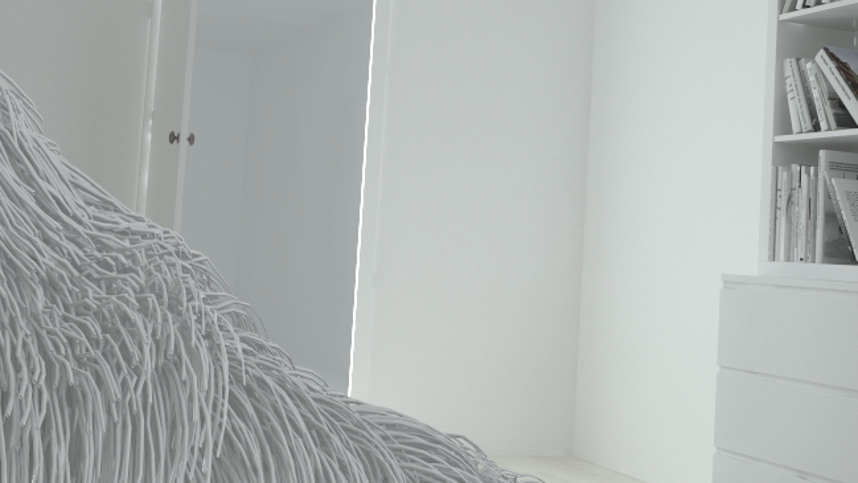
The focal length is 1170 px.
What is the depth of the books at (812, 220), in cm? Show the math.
Edges: (814, 167), (808, 262)
True size ≈ 28.2 cm
Size in pixels = √((814 − 808)² + (262 − 167)²) = 95 px
Distance = focal length × true size / size in pixels = 1170 × 28.2 / 95 = 347.3 cm
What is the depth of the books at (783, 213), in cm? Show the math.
Edges: (785, 167), (781, 261)
True size ≈ 28.8 cm
Size in pixels = √((785 − 781)² + (261 − 167)²) = 94 px
Distance = focal length × true size / size in pixels = 1170 × 28.8 / 94 = 358.5 cm
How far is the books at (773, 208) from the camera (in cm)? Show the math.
Edges: (774, 166), (772, 260)
True size ≈ 28.8 cm
Size in pixels = √((774 − 772)² + (260 − 166)²) = 94 px
Distance = focal length × true size / size in pixels = 1170 × 28.8 / 94 = 358.5 cm
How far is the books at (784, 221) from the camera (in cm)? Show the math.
Edges: (785, 168), (782, 260)
True size ≈ 28.0 cm
Size in pixels = √((785 − 782)² + (260 − 168)²) = 92 px
Distance = focal length × true size / size in pixels = 1170 × 28.0 / 92 = 356.1 cm
